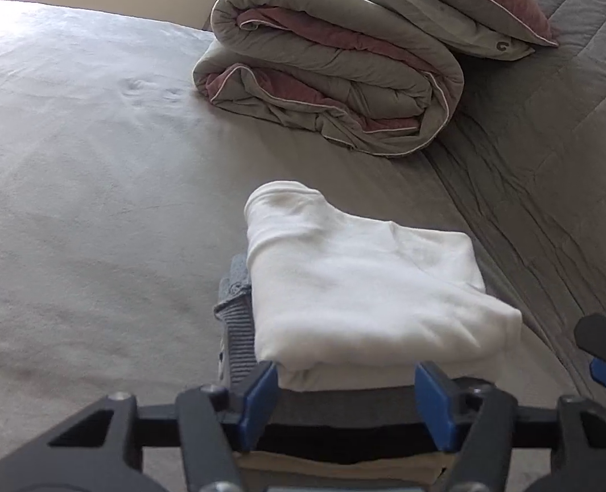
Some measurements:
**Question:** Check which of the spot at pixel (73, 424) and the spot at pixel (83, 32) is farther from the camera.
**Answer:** the spot at pixel (83, 32)

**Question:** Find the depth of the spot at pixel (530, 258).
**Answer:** The camera is 627 millimeters from the spot at pixel (530, 258).

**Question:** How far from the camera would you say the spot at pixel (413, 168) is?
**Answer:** 828 millimeters.

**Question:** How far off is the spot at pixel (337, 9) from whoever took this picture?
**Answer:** 666 millimeters, roughly.

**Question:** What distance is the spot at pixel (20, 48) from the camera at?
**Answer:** Looks like 675 millimeters.

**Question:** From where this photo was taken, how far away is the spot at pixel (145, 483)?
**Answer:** It's 60 millimeters away.

